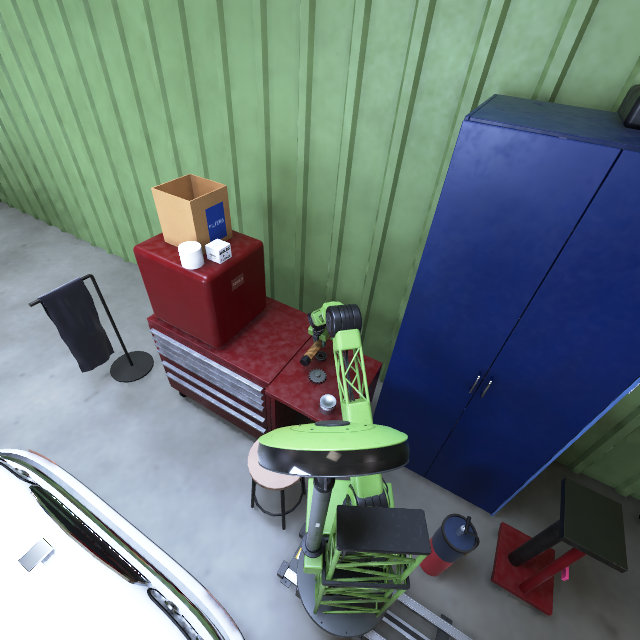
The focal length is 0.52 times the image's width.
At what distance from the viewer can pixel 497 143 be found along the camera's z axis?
3.654ft

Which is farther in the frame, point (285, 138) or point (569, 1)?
point (285, 138)

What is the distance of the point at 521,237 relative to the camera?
123.3 centimetres

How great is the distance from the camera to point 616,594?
1.98m

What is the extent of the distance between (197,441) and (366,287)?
1654 mm

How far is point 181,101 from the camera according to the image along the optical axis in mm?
2448

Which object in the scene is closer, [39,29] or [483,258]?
[483,258]

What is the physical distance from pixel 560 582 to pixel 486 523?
447 millimetres

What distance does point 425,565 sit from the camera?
6.434ft

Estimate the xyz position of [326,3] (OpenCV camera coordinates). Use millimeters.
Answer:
(32, -1547, 1693)

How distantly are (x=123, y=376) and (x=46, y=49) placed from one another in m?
2.74

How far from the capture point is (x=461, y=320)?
1.54 m

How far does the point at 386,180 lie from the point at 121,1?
2.10 meters

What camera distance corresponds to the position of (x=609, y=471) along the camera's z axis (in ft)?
7.84

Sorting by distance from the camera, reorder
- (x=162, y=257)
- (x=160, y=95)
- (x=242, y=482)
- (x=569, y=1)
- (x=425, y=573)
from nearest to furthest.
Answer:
(x=569, y=1) → (x=162, y=257) → (x=425, y=573) → (x=242, y=482) → (x=160, y=95)

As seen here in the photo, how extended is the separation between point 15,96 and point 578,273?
4858mm

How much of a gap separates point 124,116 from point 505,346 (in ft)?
10.66

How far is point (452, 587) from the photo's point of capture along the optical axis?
1.96 metres

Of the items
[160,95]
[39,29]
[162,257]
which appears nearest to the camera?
[162,257]

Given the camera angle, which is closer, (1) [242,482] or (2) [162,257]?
(2) [162,257]

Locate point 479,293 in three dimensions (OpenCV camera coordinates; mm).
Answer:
(659, -109, 1430)

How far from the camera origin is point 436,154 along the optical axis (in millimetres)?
1823

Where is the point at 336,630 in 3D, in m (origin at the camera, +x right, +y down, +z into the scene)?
(0.076, 1.429, 1.594)
